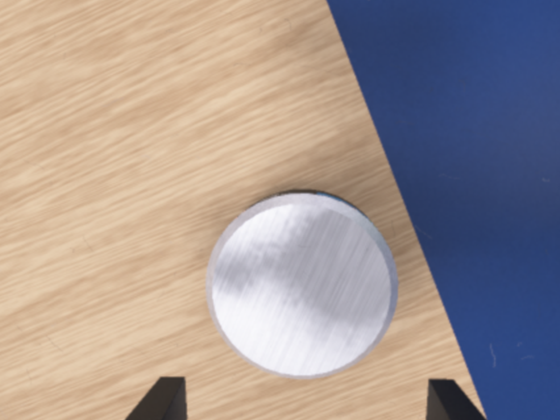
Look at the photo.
[request] Quick check: how far is the can seen at x=302, y=285 from point x=33, y=235? Answer in centimeters. Leave out the unit.
[reply] 14.3
[request] Tell me if the can seen at x=302, y=285 is nearer to the camera than 10 cm.
[reply] no
[request] how far is it point x=128, y=102 to point x=401, y=229
Answer in centimeters. Leave out the unit.
[reply] 14.5
[request] From the camera's point of view, is point x=128, y=102 more than 10 cm away?
[reply] yes
[request] How far is point x=401, y=229 from where the picture was taken? Answer in centimeters. Leave out the unit.
[reply] 22.3
[request] closer to camera: point x=44, y=165 or point x=374, y=287?
[reply] point x=374, y=287
